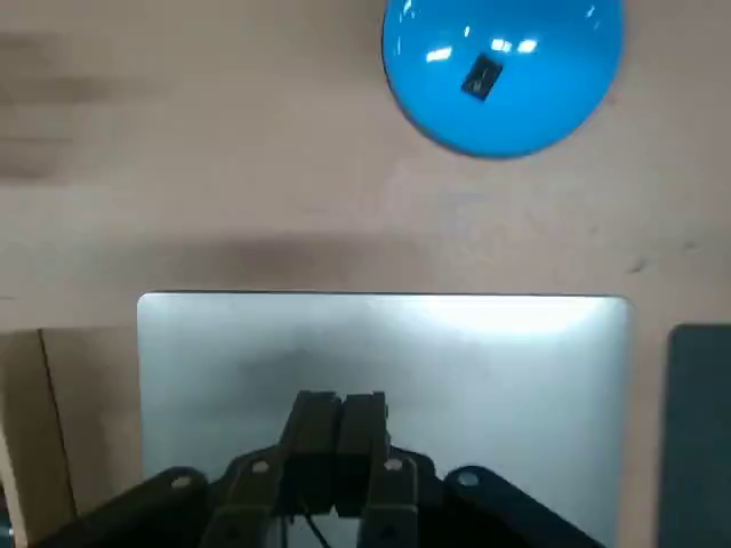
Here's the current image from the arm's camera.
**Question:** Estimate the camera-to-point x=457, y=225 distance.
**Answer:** 27.6 centimetres.

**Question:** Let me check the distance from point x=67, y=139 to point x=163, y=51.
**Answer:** 8.3 centimetres.

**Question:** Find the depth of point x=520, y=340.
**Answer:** 27.7 centimetres.

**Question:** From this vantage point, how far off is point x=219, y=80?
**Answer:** 27.1 centimetres.

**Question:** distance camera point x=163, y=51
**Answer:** 27.0 centimetres.

